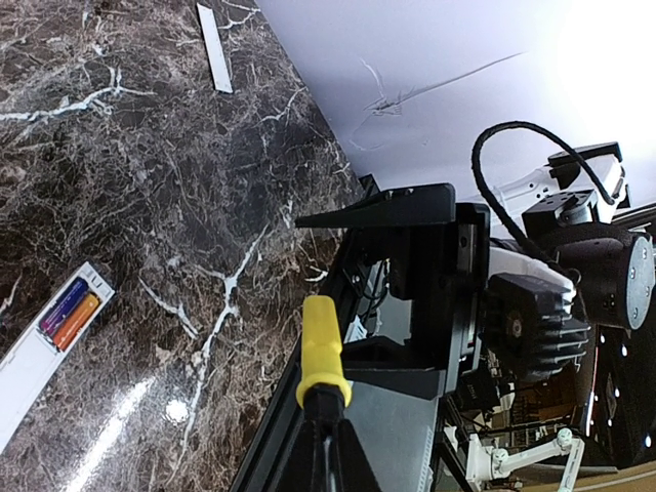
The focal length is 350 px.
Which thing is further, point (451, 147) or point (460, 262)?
point (451, 147)

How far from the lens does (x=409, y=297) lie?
21.6 centimetres

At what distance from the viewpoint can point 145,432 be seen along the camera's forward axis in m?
0.21

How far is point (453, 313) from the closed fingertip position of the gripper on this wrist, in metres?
0.11

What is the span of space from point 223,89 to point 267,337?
0.30m

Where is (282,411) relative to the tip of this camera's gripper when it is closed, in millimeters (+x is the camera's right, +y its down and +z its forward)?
(-42, 120, 252)

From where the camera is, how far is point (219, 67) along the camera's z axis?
397 millimetres

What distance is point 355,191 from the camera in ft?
2.15

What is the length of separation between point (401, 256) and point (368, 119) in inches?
21.22

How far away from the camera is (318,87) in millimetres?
670

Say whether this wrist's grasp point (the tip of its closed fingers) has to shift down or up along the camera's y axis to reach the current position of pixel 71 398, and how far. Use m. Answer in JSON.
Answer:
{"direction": "down", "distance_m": 0.046}

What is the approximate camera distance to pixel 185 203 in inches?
12.28

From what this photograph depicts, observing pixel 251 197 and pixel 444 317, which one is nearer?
pixel 444 317

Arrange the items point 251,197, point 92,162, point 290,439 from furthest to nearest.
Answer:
point 251,197 → point 290,439 → point 92,162

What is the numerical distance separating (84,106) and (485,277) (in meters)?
0.32

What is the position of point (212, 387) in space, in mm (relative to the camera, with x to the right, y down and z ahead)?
(-94, 123, 282)

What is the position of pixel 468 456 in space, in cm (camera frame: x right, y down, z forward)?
(43.0, 60.2, 82.8)

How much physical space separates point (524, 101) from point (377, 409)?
620 mm

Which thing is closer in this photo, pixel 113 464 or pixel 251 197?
pixel 113 464

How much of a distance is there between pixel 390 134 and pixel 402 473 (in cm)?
65.6

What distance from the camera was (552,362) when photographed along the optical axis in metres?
0.10

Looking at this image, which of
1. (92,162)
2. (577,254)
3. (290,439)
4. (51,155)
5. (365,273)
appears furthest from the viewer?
(365,273)

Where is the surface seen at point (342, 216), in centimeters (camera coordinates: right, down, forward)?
(1.1, -1.5, 16.8)

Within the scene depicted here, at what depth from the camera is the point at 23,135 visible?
0.18 metres

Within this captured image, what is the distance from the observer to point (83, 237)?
218 millimetres

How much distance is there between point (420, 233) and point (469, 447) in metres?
0.95

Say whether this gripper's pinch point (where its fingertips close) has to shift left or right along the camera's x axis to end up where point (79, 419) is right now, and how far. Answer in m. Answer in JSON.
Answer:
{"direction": "left", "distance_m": 0.163}
